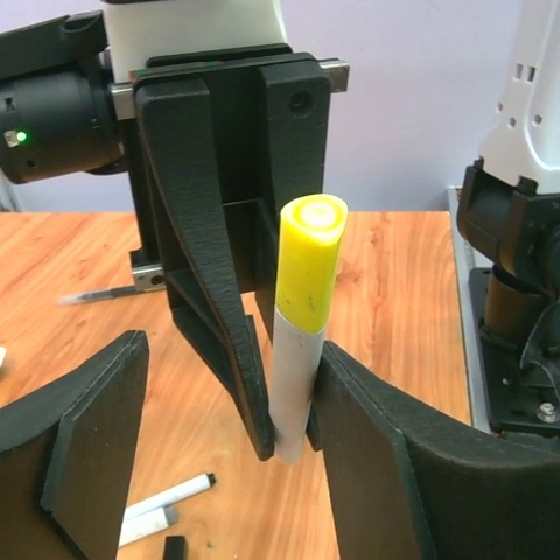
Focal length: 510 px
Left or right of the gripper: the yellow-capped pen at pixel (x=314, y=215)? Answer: right
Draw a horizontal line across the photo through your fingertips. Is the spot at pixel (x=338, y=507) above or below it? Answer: below
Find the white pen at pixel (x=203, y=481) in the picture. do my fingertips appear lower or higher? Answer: higher
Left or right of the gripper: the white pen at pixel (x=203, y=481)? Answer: left
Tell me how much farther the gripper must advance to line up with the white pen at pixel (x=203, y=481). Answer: 3.3 centimetres
